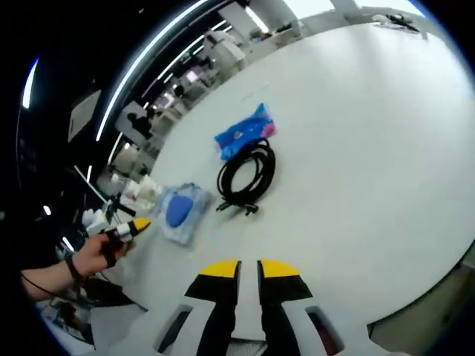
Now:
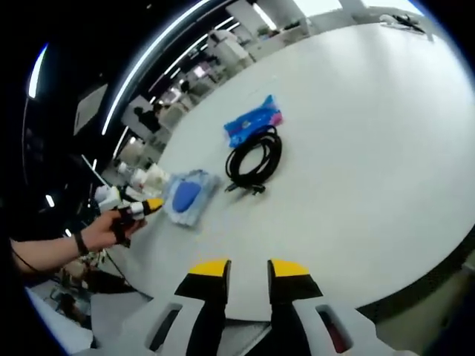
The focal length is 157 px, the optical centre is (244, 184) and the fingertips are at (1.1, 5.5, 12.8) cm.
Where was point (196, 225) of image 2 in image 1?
[189, 243]
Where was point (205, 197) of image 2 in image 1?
[198, 214]
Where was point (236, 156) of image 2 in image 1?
[228, 170]
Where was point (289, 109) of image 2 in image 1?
[281, 115]
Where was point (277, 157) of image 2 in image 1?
[271, 174]
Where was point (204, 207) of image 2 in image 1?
[197, 224]
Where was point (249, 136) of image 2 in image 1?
[240, 148]
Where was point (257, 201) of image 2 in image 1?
[251, 221]
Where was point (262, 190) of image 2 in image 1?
[255, 210]
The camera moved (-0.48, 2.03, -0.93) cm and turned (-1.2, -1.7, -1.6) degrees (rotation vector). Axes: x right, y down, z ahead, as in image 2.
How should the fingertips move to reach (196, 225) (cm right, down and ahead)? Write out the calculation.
Same point in image 1: (189, 243)
Lens distortion: too large to triangulate
Depth by eye ≈ 26.2 cm
Right of the camera ≈ -8.6 cm
Down from the camera ≈ 7.2 cm
From the fingertips = (right, down, depth) − fingertips = (-8.6, 7.2, 26.2) − (1.1, 5.5, 12.8) = (-9.7, 1.7, 13.4) cm
Would closing now pinch that exact spot? no
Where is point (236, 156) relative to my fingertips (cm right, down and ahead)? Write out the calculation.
Same point in image 1: (228, 170)
Lens distortion: too large to triangulate
Depth by eye ≈ 27.9 cm
Right of the camera ≈ -1.5 cm
Down from the camera ≈ -5.2 cm
From the fingertips = (right, down, depth) − fingertips = (-1.5, -5.2, 27.9) − (1.1, 5.5, 12.8) = (-2.6, -10.7, 15.1) cm
Would closing now pinch that exact spot? no
